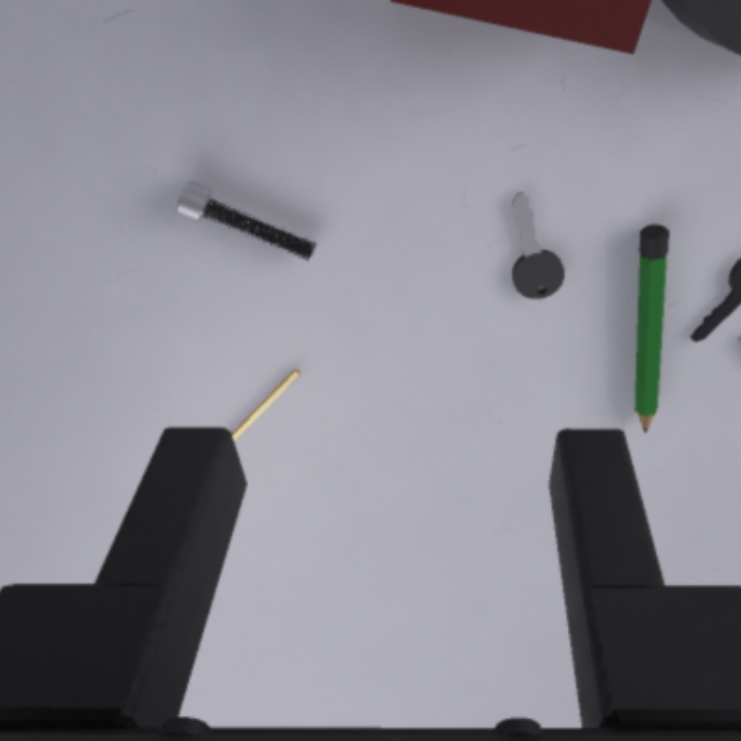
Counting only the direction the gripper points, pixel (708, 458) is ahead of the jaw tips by 120 mm.
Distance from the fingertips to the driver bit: 160 mm.
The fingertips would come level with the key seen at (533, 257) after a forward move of 122 mm.
